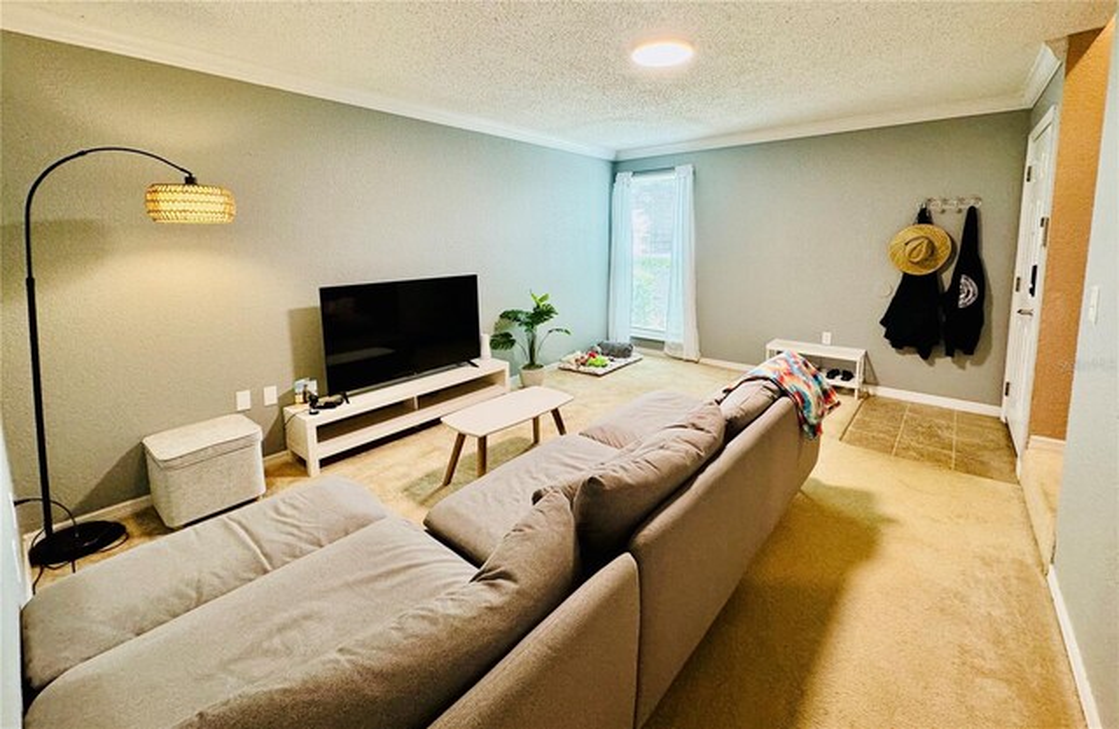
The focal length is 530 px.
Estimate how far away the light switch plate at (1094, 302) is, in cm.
185.2
